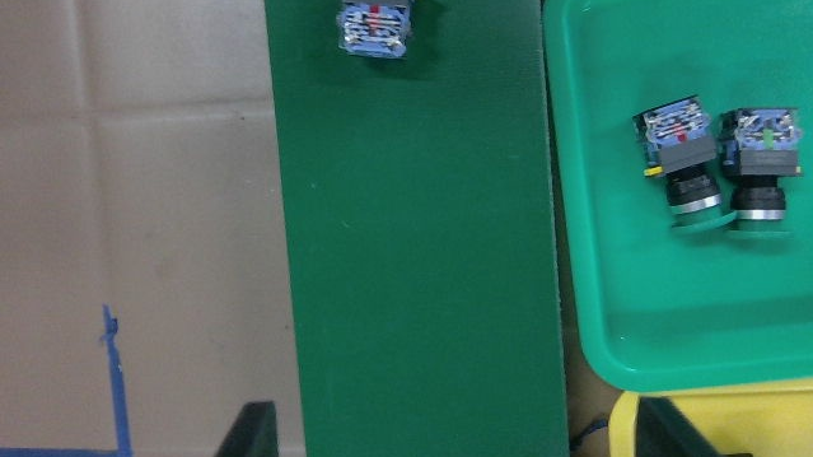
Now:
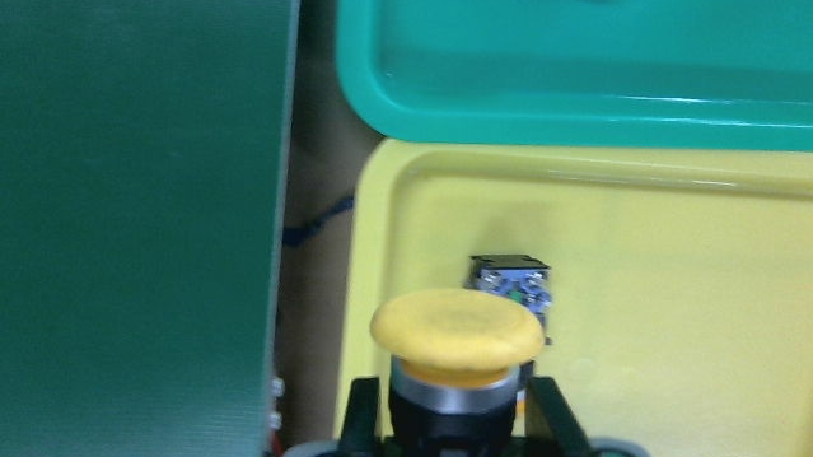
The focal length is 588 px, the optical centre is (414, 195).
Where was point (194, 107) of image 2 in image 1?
[508, 415]
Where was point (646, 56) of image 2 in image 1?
out of view
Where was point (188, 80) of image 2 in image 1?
[503, 399]
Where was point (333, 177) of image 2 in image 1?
[585, 408]
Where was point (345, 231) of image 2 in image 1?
[599, 445]
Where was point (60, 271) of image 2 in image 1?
out of view
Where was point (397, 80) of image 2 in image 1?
[623, 337]
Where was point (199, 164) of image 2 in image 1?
[515, 449]
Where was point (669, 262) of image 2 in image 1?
out of view
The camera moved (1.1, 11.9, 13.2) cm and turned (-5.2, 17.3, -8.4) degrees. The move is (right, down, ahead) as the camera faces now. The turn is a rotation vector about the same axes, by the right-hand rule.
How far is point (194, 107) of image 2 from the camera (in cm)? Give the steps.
In image 1: (508, 415)
Lens distortion: small
With the camera's turn undone = (508, 415) rotated by (5.2, -17.3, 8.4) degrees = (301, 355)
Parallax in y = 355 − 107 = 248 px
Pixels from centre = 355 − 195 = 160 px
Depth = (focal length × move down − pixels from centre × move ahead) / parallax = (588 × 11.9 − 160 × 13.2) / 248 = (6997.2 − 2112) / 248 = 4885.2 / 248 = 19.7 cm
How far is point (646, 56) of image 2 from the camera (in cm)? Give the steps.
In image 1: out of view, so can't triangulate
Depth by eye ≈ 29.6 cm
